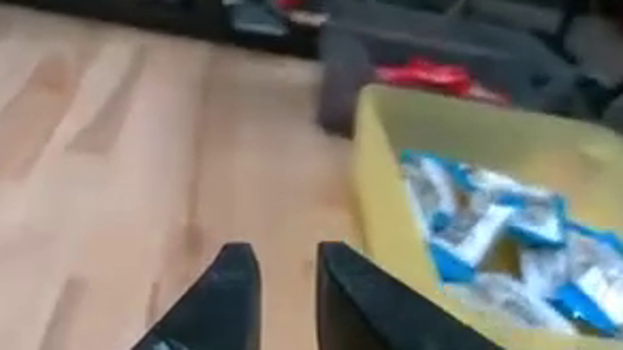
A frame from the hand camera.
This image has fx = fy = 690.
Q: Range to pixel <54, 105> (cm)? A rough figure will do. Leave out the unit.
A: 50
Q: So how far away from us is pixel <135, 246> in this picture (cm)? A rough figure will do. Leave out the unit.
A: 37
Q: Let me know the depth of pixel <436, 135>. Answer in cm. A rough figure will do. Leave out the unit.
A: 50
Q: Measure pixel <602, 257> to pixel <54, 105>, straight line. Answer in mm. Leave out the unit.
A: 390
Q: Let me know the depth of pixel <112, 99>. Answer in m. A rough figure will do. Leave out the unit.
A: 0.54
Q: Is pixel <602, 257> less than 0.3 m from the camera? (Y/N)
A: N
